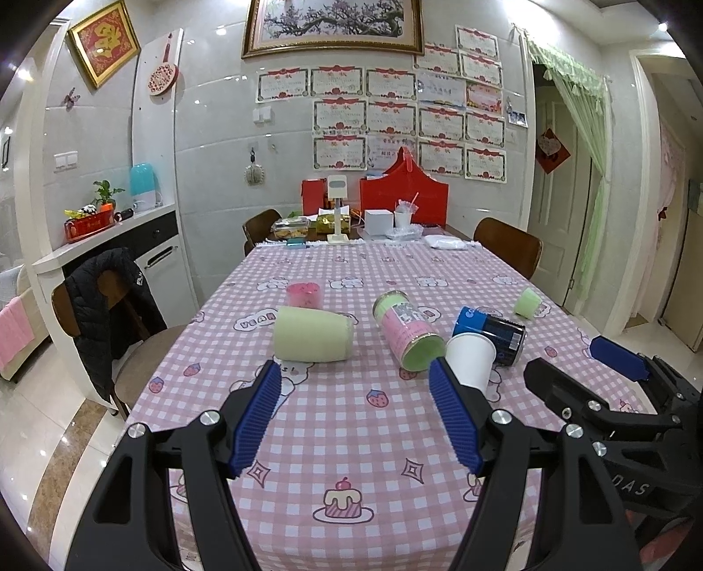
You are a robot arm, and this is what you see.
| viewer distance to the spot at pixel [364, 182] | 1.16 m |
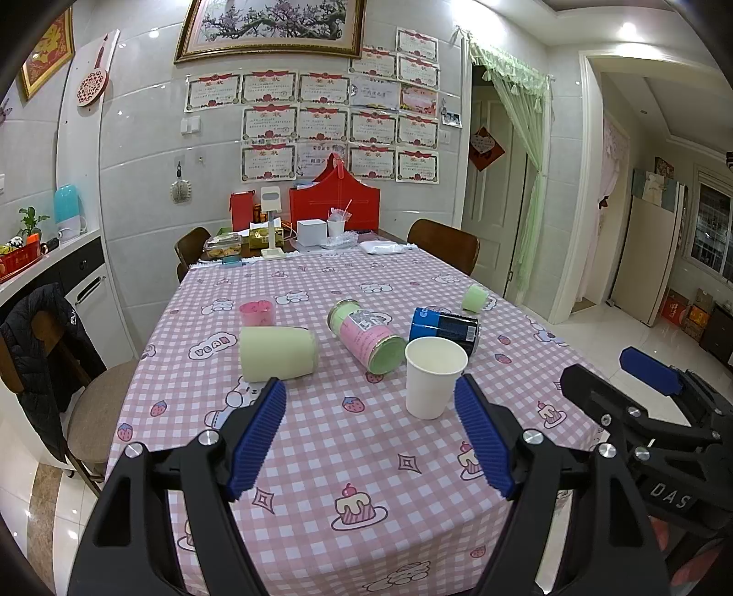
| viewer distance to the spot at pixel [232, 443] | 0.07 m |
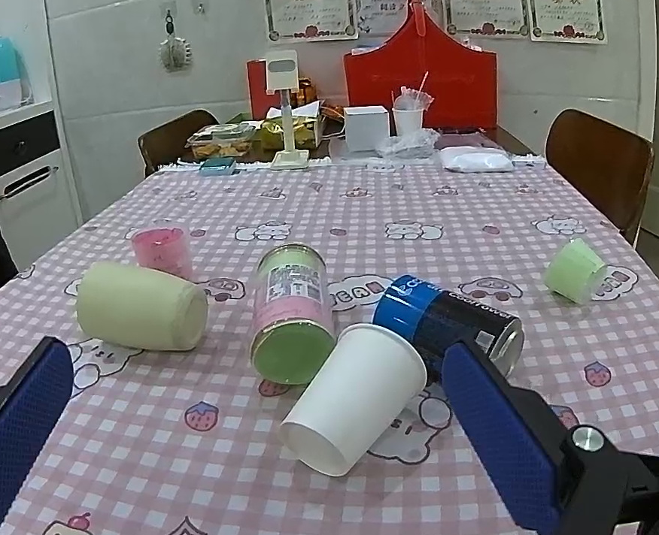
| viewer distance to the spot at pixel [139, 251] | 0.47 m |
